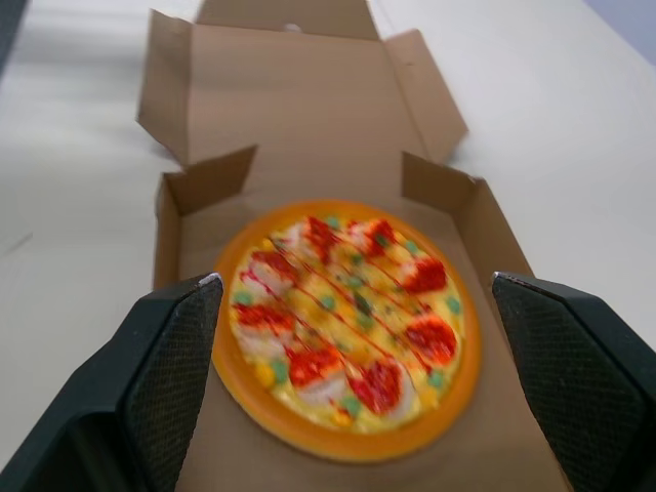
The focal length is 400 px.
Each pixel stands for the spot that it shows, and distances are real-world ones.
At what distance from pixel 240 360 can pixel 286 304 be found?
0.040 m

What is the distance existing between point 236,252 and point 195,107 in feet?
0.534

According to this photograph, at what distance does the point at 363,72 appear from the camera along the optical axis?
41.7cm

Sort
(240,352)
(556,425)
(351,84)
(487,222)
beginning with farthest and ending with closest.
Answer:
1. (351,84)
2. (487,222)
3. (240,352)
4. (556,425)

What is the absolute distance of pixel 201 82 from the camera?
0.359 metres

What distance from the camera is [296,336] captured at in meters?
0.221

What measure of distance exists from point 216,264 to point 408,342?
0.401ft

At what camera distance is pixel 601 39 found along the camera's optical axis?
22.81 inches

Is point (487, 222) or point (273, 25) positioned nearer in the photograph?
point (487, 222)

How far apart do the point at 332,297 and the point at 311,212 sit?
0.217 ft

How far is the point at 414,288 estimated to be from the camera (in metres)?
0.253

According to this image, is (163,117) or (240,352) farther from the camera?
(163,117)

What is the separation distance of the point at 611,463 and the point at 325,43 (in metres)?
0.457

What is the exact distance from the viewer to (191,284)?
8.6cm

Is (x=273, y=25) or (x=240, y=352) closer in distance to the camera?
(x=240, y=352)

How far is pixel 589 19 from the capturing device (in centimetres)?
61.5

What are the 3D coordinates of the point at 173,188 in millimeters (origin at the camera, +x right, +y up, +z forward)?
(-99, 38, 252)

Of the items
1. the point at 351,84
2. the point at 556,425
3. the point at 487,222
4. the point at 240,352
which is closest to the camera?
the point at 556,425

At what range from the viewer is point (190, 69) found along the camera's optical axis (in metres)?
0.365

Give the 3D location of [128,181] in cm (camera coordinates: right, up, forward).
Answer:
(-14.2, 4.7, 28.1)

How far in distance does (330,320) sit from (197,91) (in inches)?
9.60

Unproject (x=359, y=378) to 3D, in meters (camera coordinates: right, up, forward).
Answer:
(0.015, -0.069, 0.212)

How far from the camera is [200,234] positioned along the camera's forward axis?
0.884ft
